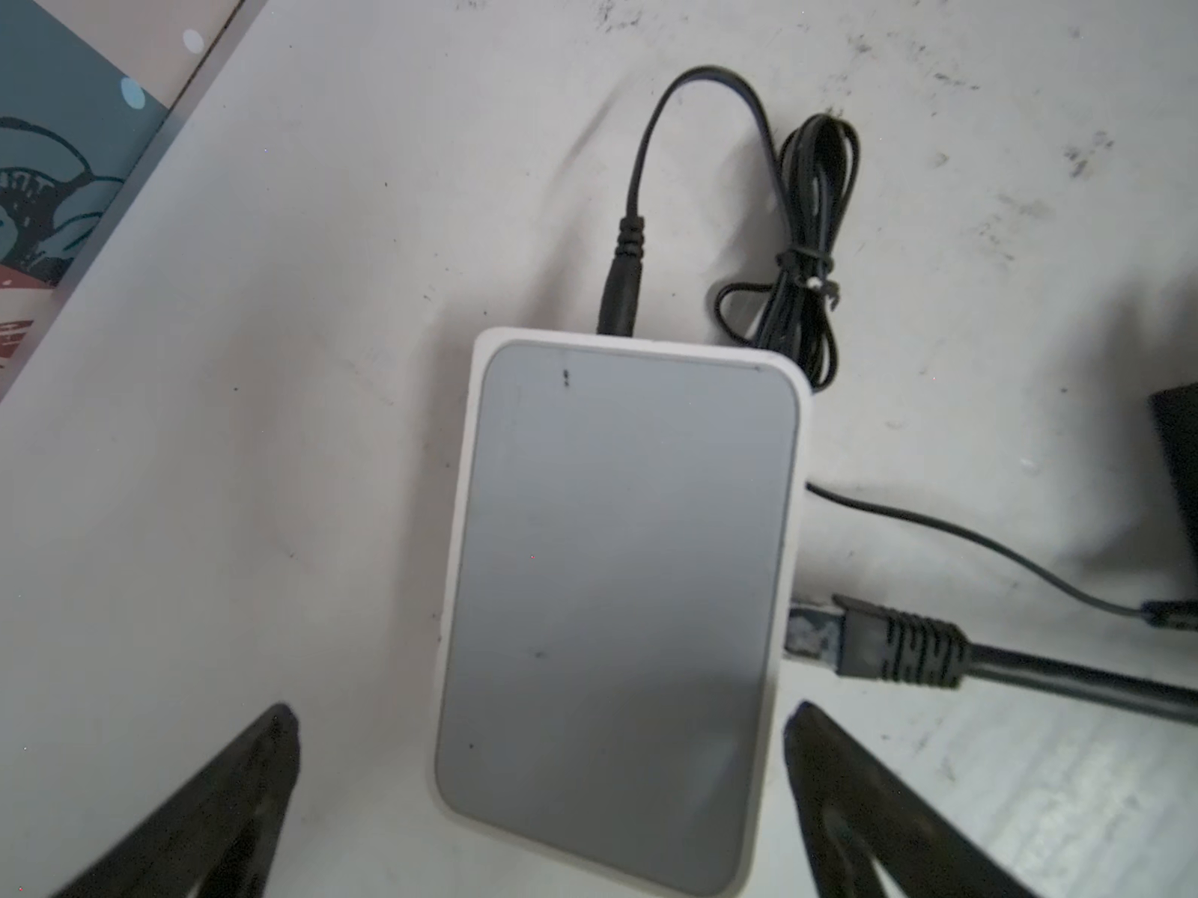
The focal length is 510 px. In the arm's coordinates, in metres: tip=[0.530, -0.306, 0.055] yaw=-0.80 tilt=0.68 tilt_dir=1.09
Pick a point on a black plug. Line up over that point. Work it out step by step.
Black plug: pixel (623, 282)
Where the gripper would land: (548, 705)
Offset right in the image ≈ 0.019 m
Offset up in the image ≈ 0.085 m
Image right, in the arm's axes = (cos(yaw), sin(yaw)) = (cos(-0.80), sin(-0.80)) = (0.697, -0.717)
Image up, in the arm's axes = (-sin(yaw), cos(yaw)) = (0.717, 0.697)
Move = offset right · image right + offset up · image up = 0.019 · (0.697, -0.717) + 0.085 · (0.717, 0.697) = (0.074, 0.046) m
Target = tip + move = (0.530, -0.306) + (0.074, 0.046) = (0.604, -0.260) m
Length of the move = √(0.074² + 0.046²) = 0.087 m
Lined up to begin with (within 0.02 m)? 0.087 ≥ 0.02, so no
